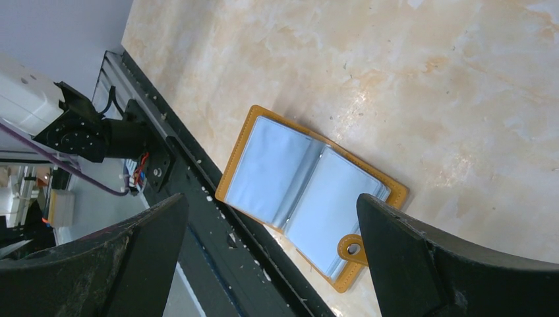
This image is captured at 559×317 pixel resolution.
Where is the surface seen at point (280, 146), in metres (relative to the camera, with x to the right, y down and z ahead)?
(0.001, -0.013, 0.256)

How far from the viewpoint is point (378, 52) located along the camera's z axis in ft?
0.757

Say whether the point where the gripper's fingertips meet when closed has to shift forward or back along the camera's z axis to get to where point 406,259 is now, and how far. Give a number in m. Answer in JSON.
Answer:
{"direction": "back", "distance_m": 0.056}

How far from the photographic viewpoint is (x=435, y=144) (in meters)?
0.201

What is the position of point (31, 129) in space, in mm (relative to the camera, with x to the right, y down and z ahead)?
(-303, -38, 345)

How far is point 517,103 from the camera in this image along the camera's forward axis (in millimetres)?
172

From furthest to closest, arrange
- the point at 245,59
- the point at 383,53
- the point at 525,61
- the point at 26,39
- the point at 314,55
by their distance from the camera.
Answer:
the point at 26,39, the point at 245,59, the point at 314,55, the point at 383,53, the point at 525,61

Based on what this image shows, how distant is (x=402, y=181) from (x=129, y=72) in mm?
576

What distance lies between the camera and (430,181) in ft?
0.661

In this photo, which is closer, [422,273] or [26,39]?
[422,273]

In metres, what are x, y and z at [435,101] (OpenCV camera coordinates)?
(0.111, -0.042, 0.202)

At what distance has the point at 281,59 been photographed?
29.9 cm

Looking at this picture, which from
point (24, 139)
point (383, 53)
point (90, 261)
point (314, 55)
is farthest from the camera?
point (24, 139)

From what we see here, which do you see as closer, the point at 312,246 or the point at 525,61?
the point at 525,61

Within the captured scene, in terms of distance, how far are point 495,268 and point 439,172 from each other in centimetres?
15.7

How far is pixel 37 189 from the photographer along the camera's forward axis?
1.099 meters

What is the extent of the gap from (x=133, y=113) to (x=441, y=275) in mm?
538

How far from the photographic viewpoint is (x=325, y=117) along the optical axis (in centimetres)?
26.1

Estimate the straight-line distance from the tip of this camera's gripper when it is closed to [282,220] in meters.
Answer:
0.127

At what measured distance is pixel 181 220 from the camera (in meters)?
0.138

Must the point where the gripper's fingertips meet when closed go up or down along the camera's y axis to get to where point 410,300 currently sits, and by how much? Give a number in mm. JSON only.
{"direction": "down", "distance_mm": 24}

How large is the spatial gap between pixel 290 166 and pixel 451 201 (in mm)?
127

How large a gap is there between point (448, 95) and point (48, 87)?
44.1 cm

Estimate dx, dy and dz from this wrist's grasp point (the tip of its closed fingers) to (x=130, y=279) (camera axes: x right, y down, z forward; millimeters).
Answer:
(-43, 17, -59)

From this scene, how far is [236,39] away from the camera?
13.73 inches

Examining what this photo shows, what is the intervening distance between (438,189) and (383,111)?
0.071 meters

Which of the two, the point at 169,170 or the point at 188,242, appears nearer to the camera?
the point at 188,242
